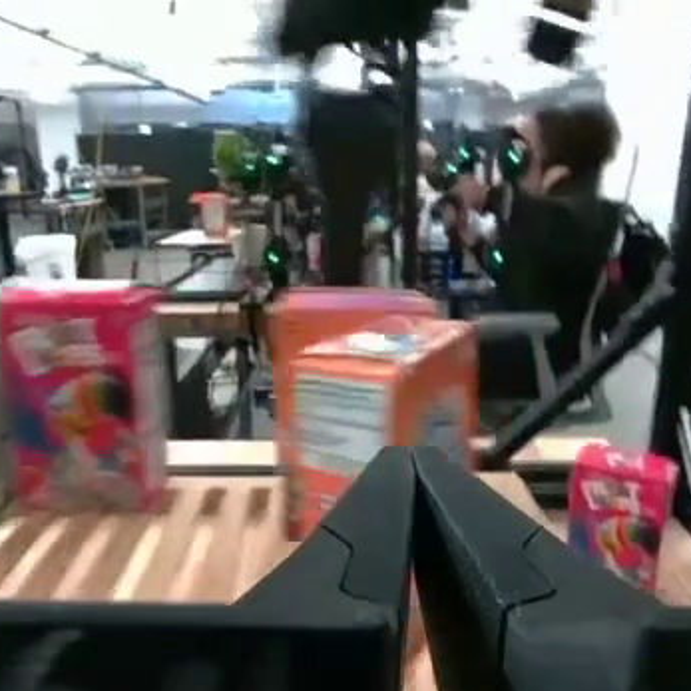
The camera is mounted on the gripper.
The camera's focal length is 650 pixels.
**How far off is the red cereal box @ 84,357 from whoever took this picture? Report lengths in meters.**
The red cereal box @ 84,357 sits about 0.341 m away.

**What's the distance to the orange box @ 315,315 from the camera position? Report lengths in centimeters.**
29.9 cm or so.

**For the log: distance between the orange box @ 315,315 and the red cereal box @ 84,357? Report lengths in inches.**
They're about 5.2 in apart.

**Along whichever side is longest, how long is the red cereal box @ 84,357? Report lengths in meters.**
I'd say 0.128 m.

